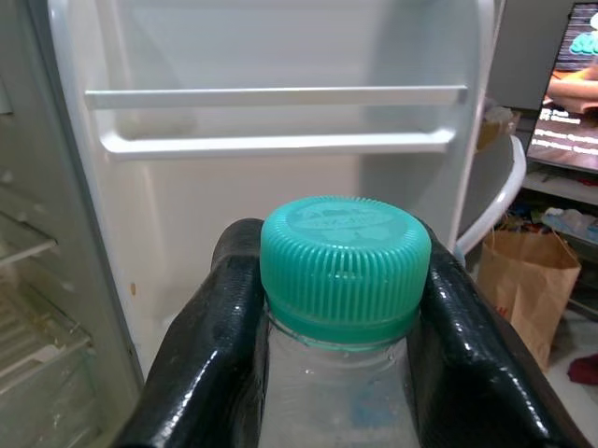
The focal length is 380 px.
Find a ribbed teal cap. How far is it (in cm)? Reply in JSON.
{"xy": [346, 260], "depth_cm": 6.0}
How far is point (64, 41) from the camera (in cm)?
29.0
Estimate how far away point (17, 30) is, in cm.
36.8
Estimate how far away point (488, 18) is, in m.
0.320
